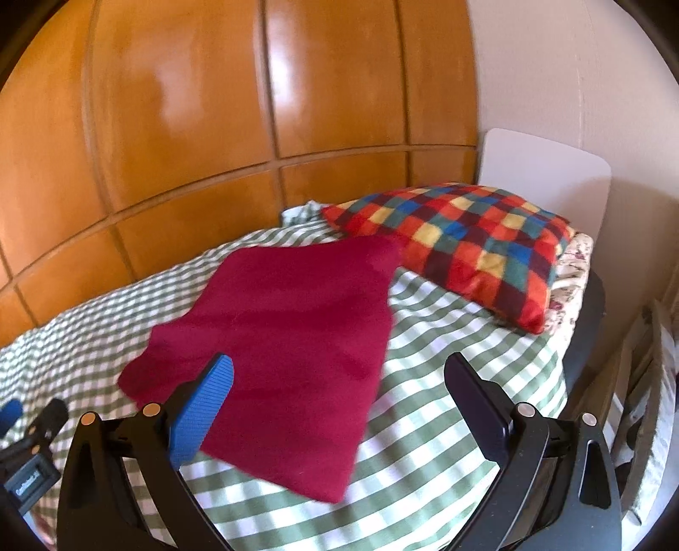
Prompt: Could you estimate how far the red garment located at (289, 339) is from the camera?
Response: 227mm

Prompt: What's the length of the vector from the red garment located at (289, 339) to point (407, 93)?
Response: 778mm

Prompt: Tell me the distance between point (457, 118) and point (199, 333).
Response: 1018mm

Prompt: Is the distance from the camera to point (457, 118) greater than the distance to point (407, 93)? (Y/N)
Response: Y

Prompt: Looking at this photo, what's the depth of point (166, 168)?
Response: 434mm

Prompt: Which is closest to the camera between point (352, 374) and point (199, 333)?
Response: point (352, 374)

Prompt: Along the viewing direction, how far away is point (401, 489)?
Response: 136mm

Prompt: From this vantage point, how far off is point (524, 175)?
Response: 740mm

